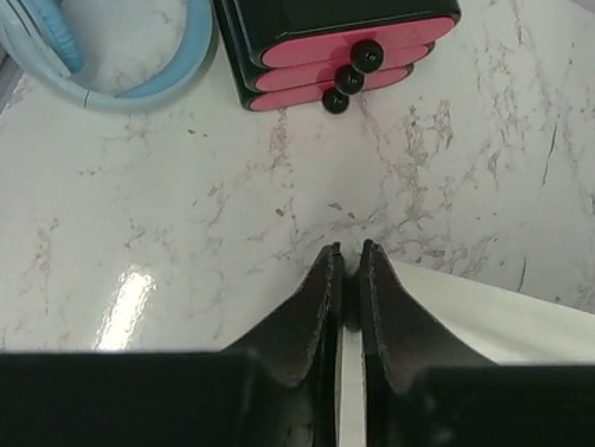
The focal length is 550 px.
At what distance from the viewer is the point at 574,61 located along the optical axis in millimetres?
683

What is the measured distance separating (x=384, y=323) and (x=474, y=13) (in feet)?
2.222

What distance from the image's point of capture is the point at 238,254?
0.578 metres

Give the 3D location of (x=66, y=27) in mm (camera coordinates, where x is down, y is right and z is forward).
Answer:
(-176, -206, 500)

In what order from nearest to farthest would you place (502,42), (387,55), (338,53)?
1. (338,53)
2. (387,55)
3. (502,42)

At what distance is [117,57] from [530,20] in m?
0.515

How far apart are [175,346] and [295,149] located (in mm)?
236

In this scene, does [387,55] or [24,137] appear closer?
[387,55]

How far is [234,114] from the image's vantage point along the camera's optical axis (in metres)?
0.596

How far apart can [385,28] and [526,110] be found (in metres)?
0.302

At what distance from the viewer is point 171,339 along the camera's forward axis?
1.828 ft

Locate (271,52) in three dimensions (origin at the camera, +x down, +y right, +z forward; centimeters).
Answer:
(-14.0, -2.0, 44.3)

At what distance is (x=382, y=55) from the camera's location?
1.526 ft

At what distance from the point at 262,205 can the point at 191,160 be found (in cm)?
8.7

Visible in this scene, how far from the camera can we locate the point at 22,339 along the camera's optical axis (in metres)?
0.536

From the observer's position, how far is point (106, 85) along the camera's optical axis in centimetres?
57.7

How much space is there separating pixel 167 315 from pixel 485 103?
0.442 meters

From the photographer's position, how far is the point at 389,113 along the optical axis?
627mm

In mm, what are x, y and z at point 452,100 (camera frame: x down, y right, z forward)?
(-150, 190, 643)

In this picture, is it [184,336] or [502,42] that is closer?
[184,336]

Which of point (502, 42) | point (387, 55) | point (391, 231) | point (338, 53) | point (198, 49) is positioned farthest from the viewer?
point (502, 42)

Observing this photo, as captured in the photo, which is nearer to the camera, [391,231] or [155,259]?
[155,259]

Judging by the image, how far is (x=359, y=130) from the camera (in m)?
0.618
